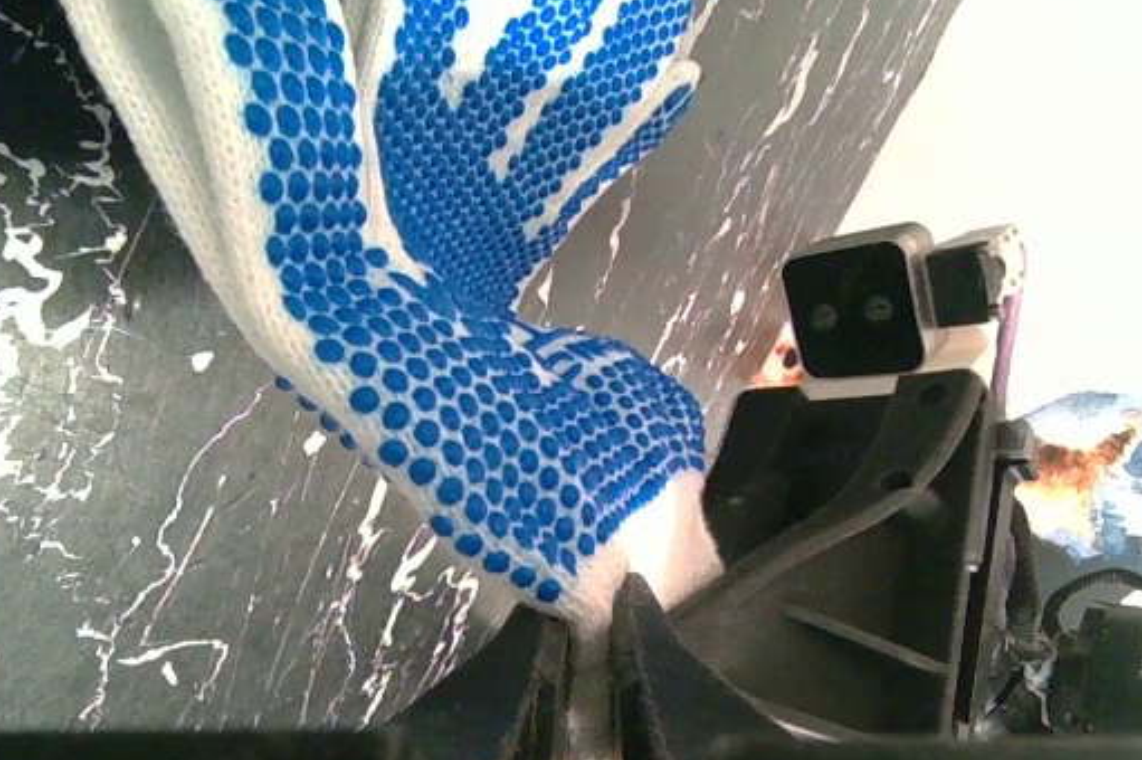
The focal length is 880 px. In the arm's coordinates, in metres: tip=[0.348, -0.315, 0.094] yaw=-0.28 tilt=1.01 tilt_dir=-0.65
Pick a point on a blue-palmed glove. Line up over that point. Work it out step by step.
Blue-palmed glove: at (519, 90)
Going straight down, the gripper lands at: (251, 359)
Offset right in the image ≈ 0.061 m
Offset up in the image ≈ 0.028 m
Image right, in the arm's axes = (cos(yaw), sin(yaw)) = (cos(-0.28), sin(-0.28)) = (0.961, -0.276)
Image up, in the arm's axes = (-sin(yaw), cos(yaw)) = (0.276, 0.961)
Move = offset right · image right + offset up · image up = 0.061 · (0.961, -0.276) + 0.028 · (0.276, 0.961) = (0.066, 0.010) m
New position = tip + move = (0.348, -0.315) + (0.066, 0.010) = (0.414, -0.305) m
Distance to move = √(0.066² + 0.010²) = 0.067 m
Lined up before the move (within 0.02 m)? 0.067 ≥ 0.02, so no
